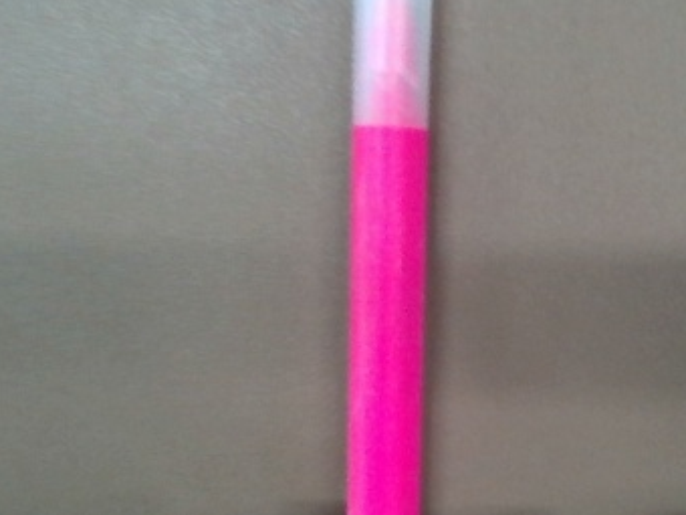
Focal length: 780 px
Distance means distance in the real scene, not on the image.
distance from point column 561, row 320 to point column 372, row 55: 6.7 cm
point column 323, row 243 range from camera: 17.1 cm
est. distance point column 517, row 57 to point column 216, row 67: 6.3 cm
real distance point column 293, row 459 to point column 323, row 243: 5.0 cm
point column 372, row 55 distance from viewpoint: 15.6 cm
measured depth of point column 444, row 439: 17.0 cm
point column 517, row 57 z distance from camera: 15.7 cm
